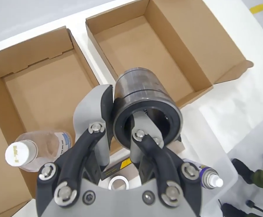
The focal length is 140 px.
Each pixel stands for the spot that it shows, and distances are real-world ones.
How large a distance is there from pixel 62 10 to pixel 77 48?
1.264 m

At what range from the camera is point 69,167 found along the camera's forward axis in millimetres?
72

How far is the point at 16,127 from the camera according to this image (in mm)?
302

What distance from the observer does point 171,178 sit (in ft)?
0.232

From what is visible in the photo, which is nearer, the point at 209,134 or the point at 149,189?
the point at 149,189

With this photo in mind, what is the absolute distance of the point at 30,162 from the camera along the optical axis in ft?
0.615

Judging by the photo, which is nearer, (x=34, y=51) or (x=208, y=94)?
(x=34, y=51)

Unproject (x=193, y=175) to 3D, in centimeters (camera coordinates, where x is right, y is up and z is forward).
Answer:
(3.3, -3.6, 7.7)

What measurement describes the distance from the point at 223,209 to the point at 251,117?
1.076m

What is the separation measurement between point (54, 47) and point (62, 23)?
0.357ft

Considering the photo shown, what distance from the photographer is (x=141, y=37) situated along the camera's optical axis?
0.433 metres

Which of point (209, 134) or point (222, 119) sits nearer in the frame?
point (209, 134)

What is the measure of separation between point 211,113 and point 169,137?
384 mm

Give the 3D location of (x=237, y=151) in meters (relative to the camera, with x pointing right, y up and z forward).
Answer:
(0.940, -0.386, 1.273)

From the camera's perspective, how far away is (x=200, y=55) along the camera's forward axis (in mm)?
397

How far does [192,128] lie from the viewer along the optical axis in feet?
1.338

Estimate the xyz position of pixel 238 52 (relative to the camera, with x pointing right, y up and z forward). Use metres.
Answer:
(0.397, 0.204, 0.507)

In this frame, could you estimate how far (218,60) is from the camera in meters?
0.431

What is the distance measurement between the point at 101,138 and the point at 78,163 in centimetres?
2.2

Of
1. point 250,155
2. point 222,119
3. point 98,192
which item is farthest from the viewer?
point 250,155

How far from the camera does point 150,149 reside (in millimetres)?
87

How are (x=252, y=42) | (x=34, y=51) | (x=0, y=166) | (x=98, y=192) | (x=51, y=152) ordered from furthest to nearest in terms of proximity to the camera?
1. (x=252, y=42)
2. (x=34, y=51)
3. (x=0, y=166)
4. (x=51, y=152)
5. (x=98, y=192)

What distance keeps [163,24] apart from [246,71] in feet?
1.175
